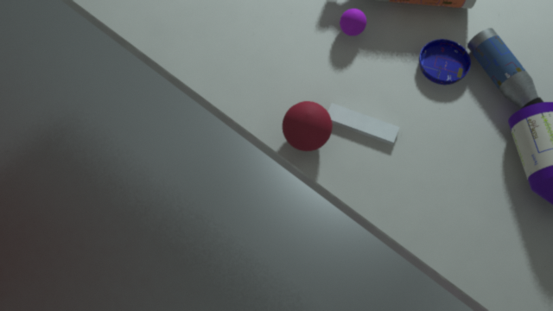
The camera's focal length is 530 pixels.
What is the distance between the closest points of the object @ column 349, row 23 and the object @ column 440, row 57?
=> 0.089 m
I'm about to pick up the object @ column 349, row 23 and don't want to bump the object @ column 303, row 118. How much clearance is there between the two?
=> 0.145 m
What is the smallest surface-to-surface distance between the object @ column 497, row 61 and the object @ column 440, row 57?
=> 0.006 m
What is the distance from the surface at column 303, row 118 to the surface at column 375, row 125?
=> 0.119 m
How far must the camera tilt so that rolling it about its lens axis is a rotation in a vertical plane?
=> 65°
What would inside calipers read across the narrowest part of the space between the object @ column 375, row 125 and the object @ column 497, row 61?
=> 0.155 m
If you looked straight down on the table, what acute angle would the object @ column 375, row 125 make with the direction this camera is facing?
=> 67°
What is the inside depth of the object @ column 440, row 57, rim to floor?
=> 0.012 m
